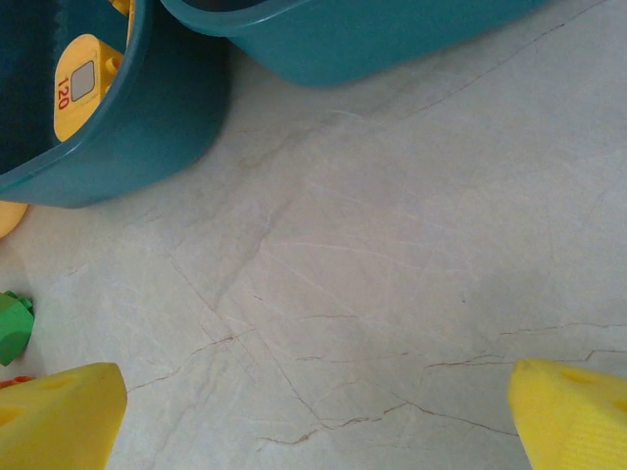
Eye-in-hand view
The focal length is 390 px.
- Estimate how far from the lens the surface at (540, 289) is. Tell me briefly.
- Depth: 5.0in.
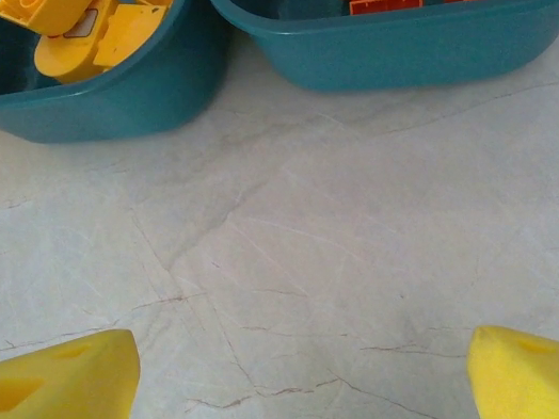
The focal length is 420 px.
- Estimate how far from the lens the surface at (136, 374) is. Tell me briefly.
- Depth: 3.8in.
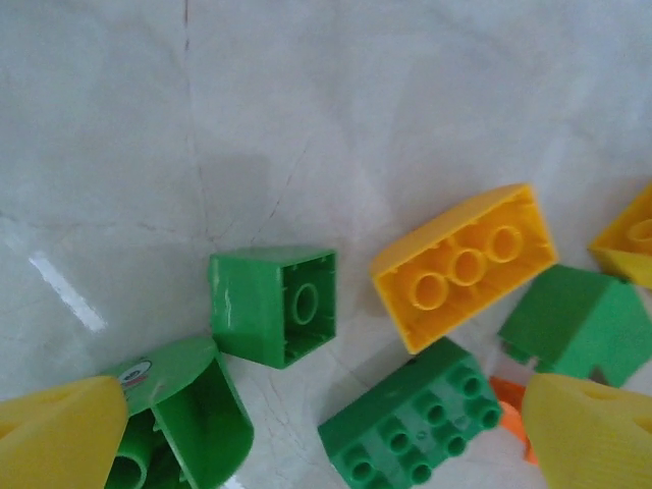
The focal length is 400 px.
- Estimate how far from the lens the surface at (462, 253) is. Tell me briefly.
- Depth: 5.4in.
